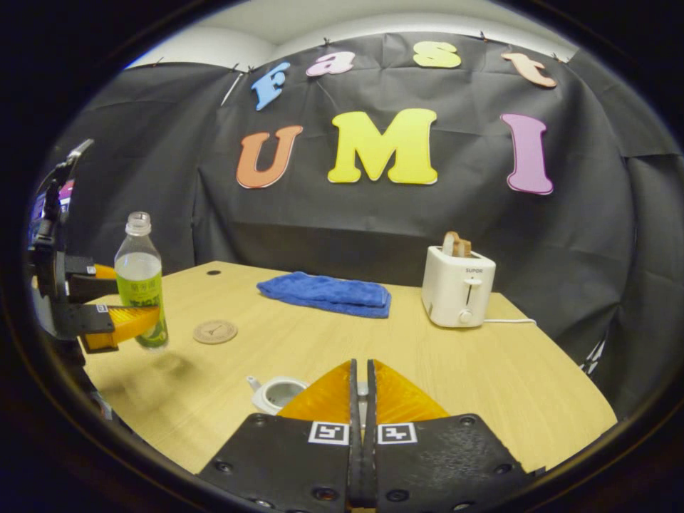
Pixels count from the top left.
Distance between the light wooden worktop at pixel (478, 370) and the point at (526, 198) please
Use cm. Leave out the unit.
54.2
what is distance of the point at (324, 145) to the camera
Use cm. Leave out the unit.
70.1
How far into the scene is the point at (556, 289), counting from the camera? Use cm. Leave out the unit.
45.8
